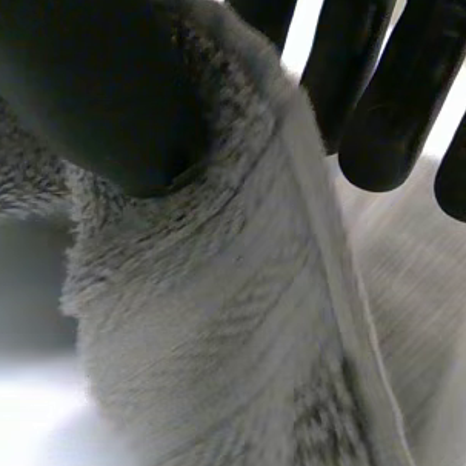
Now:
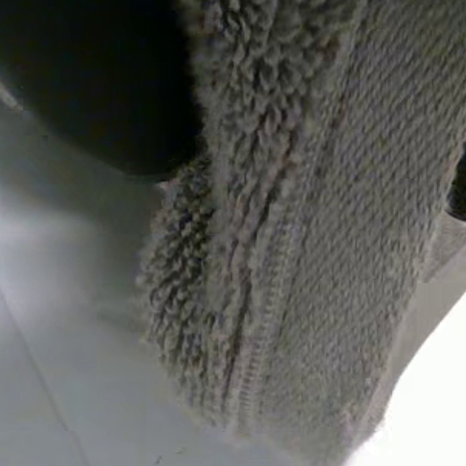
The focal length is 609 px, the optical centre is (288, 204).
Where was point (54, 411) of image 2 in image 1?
out of view
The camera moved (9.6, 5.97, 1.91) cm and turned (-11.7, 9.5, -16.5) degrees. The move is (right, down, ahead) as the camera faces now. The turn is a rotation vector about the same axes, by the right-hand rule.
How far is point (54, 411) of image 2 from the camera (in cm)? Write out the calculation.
Match in image 1: out of view, so can't triangulate
Depth ~ 14.8 cm
